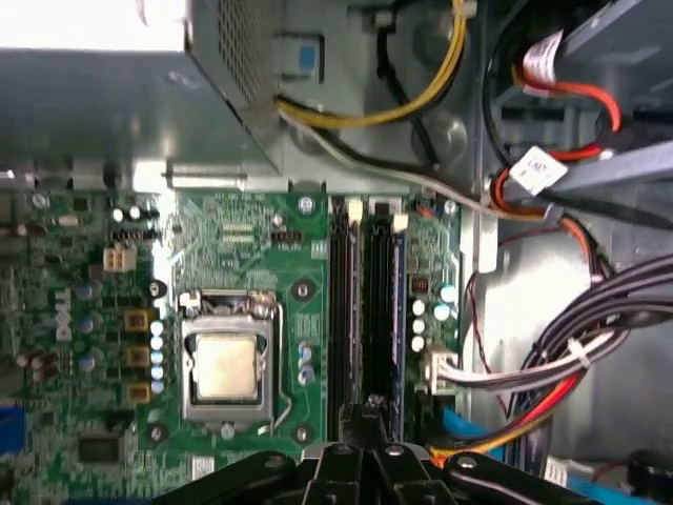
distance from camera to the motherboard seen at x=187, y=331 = 20.7 cm
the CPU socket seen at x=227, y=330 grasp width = 4.5 cm
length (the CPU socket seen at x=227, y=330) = 6.6 cm
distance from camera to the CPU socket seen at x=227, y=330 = 20.9 cm
